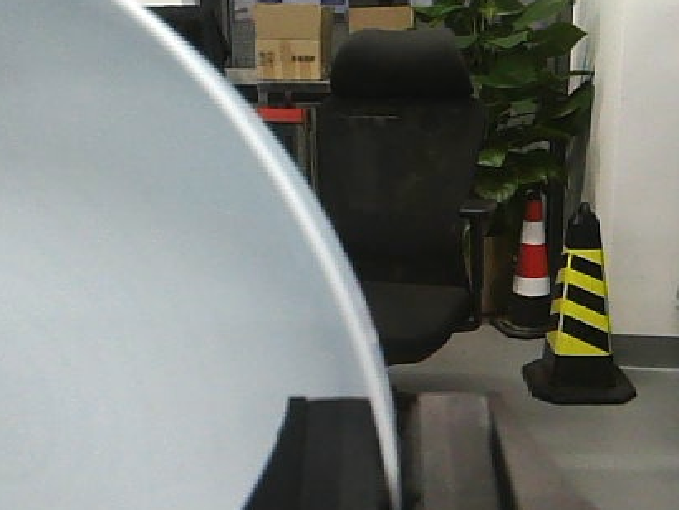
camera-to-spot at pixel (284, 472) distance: 9.1 cm
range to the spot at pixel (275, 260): 12.6 cm
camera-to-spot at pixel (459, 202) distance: 210.8 cm
